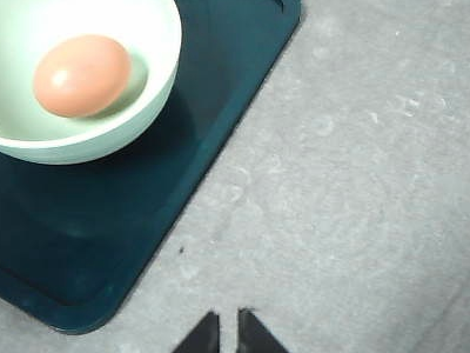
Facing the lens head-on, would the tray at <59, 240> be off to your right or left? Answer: right
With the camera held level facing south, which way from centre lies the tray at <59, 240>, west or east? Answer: east
